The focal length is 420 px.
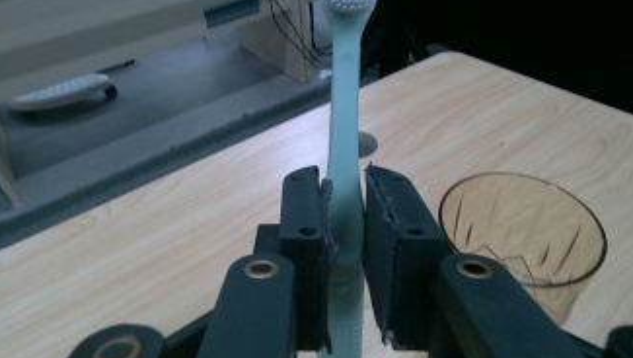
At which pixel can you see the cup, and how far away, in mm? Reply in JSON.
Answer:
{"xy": [524, 238], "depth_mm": 256}

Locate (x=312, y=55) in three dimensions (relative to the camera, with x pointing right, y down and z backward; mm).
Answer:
(-17, -507, -1735)

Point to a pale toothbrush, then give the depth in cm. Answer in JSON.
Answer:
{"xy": [343, 92], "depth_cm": 10.5}

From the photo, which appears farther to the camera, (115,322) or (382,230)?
(115,322)

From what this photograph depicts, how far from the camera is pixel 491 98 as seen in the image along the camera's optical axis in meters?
0.492

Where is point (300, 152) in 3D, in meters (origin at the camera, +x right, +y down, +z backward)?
(-0.016, -0.027, -0.436)

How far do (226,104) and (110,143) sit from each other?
0.464m

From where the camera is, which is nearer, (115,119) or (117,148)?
(117,148)

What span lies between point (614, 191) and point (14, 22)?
136.4 cm

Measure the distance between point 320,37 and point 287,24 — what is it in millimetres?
156

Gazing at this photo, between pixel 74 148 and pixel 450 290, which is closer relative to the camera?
pixel 450 290

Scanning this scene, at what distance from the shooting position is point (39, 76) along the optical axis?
1202 millimetres

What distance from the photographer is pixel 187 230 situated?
1.187ft

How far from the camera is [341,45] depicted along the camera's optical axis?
10.6 cm

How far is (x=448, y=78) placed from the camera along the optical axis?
537 mm

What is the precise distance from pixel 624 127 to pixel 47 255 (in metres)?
0.556

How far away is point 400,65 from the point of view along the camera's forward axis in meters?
1.569

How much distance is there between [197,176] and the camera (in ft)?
1.373

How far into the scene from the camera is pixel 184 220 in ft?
1.215
